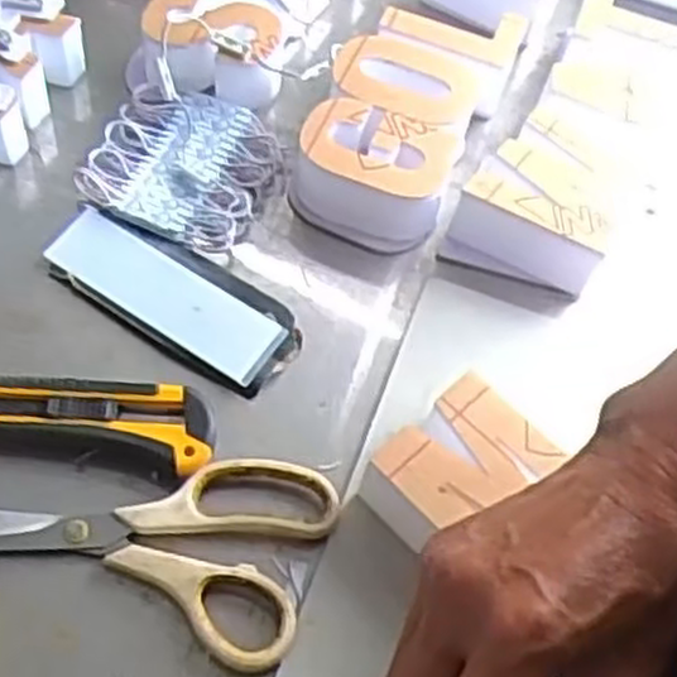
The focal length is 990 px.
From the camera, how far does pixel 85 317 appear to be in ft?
1.70

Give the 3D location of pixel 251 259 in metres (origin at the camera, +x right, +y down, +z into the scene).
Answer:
(-0.048, -0.044, 0.548)

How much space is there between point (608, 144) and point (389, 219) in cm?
13.4

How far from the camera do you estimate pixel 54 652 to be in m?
0.43

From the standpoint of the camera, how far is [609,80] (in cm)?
60.6

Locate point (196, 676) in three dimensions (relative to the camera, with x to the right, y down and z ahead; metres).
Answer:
(-0.062, 0.147, 0.437)

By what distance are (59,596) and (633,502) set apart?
0.25 meters

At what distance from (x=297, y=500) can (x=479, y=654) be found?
0.619ft

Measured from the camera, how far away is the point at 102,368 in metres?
0.51

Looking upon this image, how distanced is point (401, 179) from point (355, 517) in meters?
0.18

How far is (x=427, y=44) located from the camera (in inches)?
23.36

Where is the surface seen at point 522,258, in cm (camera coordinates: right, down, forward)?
(10.1, -4.5, 55.4)

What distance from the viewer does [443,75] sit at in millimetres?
585

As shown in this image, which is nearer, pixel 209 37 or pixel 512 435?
pixel 512 435

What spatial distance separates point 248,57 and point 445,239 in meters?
0.16

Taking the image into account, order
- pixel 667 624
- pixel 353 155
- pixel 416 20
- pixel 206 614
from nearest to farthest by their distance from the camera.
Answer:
pixel 667 624
pixel 206 614
pixel 353 155
pixel 416 20

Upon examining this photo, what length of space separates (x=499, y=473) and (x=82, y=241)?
0.825ft

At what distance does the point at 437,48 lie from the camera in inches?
23.37

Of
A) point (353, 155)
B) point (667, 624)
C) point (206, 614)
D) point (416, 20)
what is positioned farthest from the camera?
point (416, 20)

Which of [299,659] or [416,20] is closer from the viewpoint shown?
[299,659]

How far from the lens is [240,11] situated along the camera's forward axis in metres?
0.59

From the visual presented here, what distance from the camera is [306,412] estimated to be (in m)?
0.51

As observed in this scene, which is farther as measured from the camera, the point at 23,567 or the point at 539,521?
the point at 23,567
